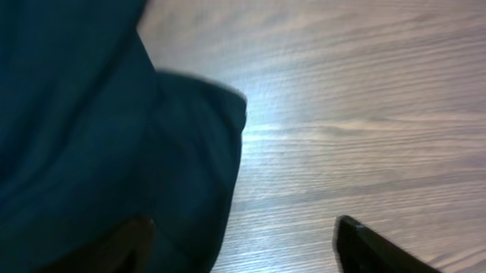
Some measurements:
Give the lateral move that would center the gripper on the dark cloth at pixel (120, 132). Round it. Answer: Left 11 cm
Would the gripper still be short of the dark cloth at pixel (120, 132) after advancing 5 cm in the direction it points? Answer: Yes
